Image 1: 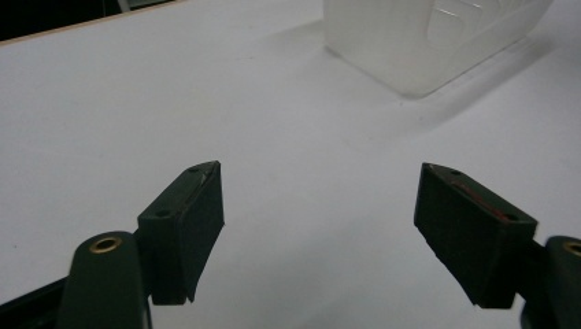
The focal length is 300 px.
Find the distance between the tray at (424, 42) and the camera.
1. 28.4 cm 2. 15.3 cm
1
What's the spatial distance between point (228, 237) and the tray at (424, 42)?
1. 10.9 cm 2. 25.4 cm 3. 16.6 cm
2
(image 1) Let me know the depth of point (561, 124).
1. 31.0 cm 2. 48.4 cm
1
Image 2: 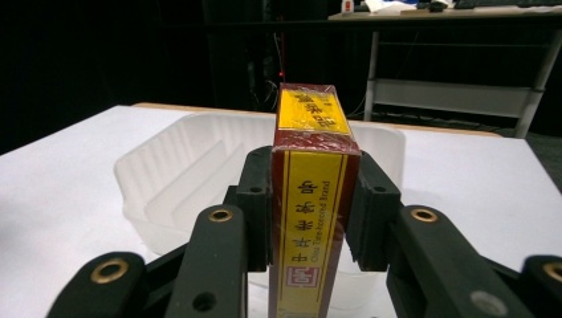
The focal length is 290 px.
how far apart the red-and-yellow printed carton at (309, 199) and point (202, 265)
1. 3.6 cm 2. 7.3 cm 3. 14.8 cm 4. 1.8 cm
1
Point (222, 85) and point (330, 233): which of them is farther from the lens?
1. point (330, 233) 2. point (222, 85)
2
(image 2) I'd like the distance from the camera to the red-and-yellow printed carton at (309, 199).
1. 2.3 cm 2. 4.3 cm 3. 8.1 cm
3
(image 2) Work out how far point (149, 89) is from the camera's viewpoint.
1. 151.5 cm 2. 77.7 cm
1
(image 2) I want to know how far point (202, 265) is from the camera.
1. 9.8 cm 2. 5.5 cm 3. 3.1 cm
2
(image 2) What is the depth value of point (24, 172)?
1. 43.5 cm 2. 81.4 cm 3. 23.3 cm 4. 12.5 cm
1
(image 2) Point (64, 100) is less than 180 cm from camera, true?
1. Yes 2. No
1
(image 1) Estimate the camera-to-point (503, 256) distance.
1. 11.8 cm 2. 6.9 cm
2
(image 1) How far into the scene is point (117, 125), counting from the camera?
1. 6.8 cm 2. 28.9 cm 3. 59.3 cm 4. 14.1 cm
2
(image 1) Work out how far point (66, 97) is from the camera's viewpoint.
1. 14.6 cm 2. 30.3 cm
2
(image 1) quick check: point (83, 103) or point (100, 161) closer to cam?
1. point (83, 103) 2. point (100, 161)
2
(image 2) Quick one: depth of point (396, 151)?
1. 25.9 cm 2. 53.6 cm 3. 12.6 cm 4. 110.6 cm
1
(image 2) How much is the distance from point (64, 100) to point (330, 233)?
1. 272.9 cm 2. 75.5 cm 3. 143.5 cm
3
